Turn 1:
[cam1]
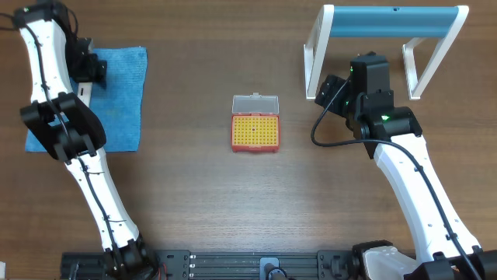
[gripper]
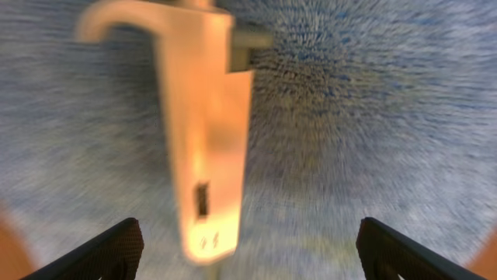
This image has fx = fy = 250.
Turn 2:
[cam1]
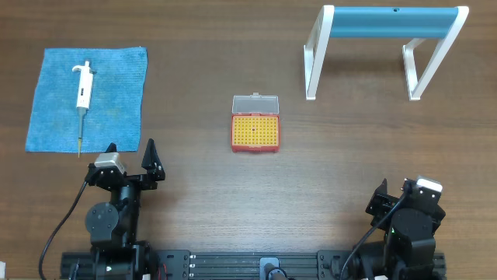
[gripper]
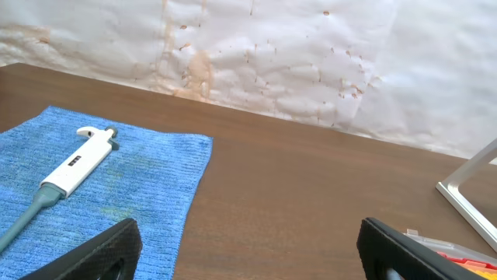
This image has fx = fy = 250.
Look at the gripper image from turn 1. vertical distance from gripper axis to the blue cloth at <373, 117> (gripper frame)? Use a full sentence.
The gripper's vertical error to the blue cloth at <373, 117>, expressed in its own frame, is 3.4 cm up.

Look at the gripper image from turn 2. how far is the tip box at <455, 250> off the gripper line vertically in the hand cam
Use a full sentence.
In the tool frame, the tip box at <455, 250>'s up/down displacement from the approach line is 22.1 cm down.

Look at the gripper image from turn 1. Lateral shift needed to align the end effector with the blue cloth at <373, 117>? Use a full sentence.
The off-center distance of the blue cloth at <373, 117> from the gripper centerline is 5.6 cm right.

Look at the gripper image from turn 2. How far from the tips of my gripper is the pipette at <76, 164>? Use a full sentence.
The Euclidean distance from the gripper fingertips to the pipette at <76, 164> is 30.0 cm.

